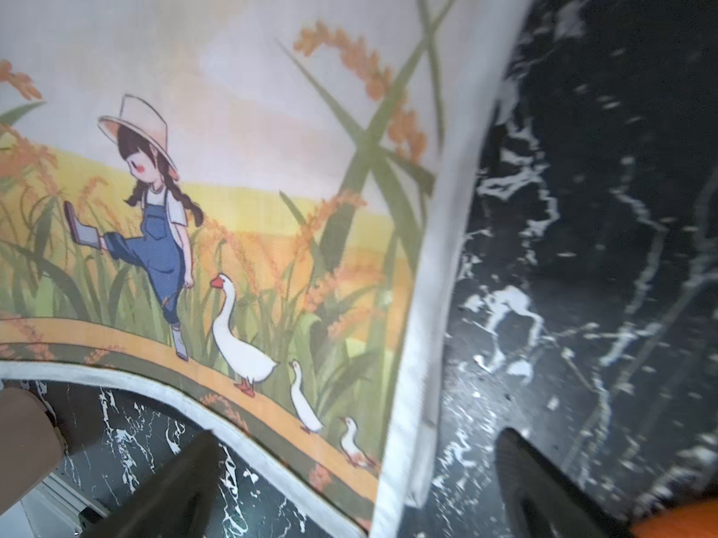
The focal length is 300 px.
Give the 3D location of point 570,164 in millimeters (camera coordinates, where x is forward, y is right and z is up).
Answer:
(107, 75, 34)

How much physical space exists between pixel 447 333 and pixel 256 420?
0.14 meters

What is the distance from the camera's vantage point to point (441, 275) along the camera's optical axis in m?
0.13

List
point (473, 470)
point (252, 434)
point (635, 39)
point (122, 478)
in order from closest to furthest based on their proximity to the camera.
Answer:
point (635, 39)
point (473, 470)
point (252, 434)
point (122, 478)

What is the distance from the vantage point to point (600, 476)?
0.431 ft

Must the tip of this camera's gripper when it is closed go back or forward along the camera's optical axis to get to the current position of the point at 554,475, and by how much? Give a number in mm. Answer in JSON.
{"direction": "back", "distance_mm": 21}

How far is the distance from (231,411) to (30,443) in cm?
31.8

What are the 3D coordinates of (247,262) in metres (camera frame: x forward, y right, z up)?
(0.156, -0.058, 0.003)

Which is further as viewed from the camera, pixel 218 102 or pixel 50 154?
pixel 50 154

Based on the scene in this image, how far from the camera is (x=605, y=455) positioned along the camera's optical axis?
0.421ft

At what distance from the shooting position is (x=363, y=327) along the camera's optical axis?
148 mm

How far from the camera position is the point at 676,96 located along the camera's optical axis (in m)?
0.09

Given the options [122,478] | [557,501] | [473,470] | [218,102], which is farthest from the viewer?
[122,478]

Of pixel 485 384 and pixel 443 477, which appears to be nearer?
pixel 485 384

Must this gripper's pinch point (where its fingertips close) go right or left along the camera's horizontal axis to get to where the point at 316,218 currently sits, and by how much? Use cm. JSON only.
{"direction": "left", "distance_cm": 2.0}

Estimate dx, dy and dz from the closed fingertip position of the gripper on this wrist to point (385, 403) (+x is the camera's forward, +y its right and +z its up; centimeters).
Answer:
(6.3, 1.3, -1.4)

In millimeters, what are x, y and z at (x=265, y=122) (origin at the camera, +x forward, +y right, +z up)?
(129, -40, 58)

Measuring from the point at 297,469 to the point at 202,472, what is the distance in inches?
5.10

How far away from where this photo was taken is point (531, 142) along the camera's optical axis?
0.11 m

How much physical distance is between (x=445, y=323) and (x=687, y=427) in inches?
3.76

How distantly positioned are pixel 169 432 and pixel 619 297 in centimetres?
32.3

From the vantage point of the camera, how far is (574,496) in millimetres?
67

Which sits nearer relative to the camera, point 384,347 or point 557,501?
point 557,501

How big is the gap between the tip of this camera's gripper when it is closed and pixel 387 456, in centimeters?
8.6

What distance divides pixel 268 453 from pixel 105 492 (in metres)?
0.31

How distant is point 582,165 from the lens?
0.348 feet

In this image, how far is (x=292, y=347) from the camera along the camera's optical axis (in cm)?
16.6
